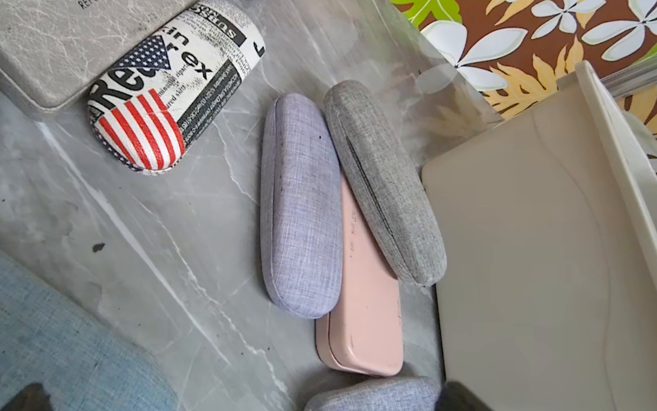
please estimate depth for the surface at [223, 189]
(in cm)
27.0 centimeters
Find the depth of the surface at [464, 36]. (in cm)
74.2 centimeters
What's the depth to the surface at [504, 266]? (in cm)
40.3 centimeters
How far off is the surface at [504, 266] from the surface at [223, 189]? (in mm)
265 millimeters
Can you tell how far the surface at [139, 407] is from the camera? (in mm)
159 millimeters
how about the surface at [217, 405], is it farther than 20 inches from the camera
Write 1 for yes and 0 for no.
0
